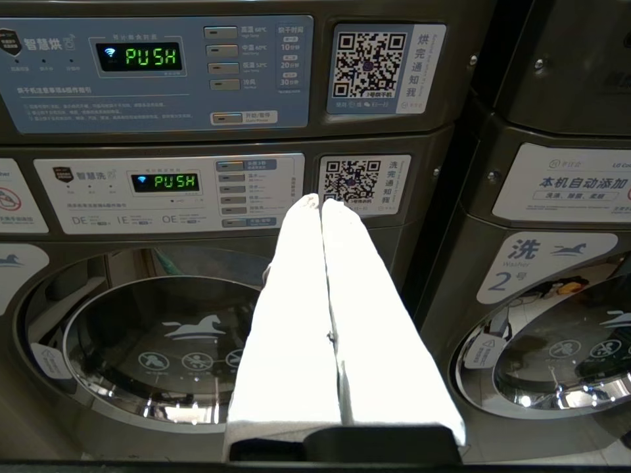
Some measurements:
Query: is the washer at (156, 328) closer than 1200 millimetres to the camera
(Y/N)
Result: Y
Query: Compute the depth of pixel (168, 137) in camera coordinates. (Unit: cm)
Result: Somewhere near 42.5 centimetres.
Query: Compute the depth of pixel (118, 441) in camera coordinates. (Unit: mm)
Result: I'd say 962 millimetres.
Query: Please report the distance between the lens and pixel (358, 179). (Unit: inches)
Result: Maybe 19.9 inches.
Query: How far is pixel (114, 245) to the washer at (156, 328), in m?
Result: It comes to 0.213 metres.
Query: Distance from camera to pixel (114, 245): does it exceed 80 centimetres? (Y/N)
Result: N
